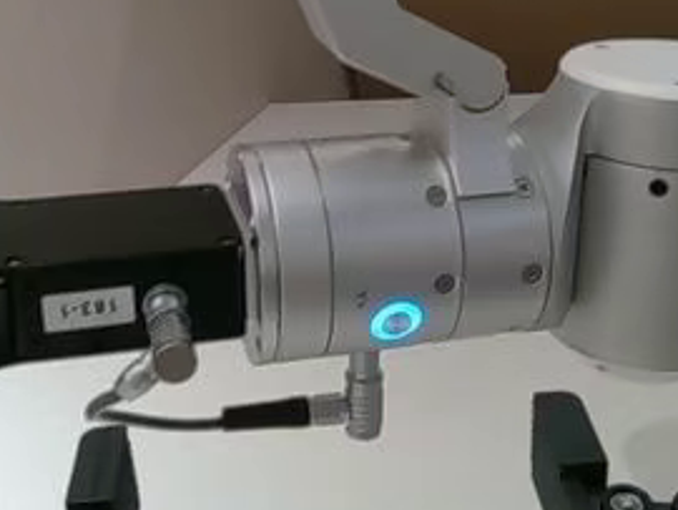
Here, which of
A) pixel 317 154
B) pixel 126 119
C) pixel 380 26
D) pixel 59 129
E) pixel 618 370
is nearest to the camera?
pixel 380 26

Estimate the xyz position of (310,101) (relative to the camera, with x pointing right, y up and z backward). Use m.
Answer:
(-0.030, 0.158, -1.003)

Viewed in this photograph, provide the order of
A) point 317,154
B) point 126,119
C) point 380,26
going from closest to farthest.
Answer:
1. point 380,26
2. point 317,154
3. point 126,119

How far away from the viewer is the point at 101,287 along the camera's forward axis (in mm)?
232

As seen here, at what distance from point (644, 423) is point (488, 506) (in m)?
0.084

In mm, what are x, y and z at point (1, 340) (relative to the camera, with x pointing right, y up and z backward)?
(-78, -19, -228)

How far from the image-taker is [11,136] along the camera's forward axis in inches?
25.21

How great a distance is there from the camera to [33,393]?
57.8 centimetres

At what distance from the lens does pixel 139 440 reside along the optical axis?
51.7cm

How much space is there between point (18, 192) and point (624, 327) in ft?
1.578

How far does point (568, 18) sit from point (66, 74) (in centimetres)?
45.7

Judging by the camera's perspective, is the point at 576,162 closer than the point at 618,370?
Yes

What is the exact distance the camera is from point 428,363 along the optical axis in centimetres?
52.8

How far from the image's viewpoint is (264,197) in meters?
0.244

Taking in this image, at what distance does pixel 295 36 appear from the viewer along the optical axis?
964 millimetres

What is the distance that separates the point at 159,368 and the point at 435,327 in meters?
0.075

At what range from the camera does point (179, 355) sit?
0.221 m

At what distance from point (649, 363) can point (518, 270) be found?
0.046 metres

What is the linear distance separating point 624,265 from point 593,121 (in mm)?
38

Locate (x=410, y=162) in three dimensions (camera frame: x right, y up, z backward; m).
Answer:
(0.018, 0.024, -0.256)

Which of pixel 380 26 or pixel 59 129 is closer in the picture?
pixel 380 26

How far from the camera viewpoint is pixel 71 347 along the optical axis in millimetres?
236
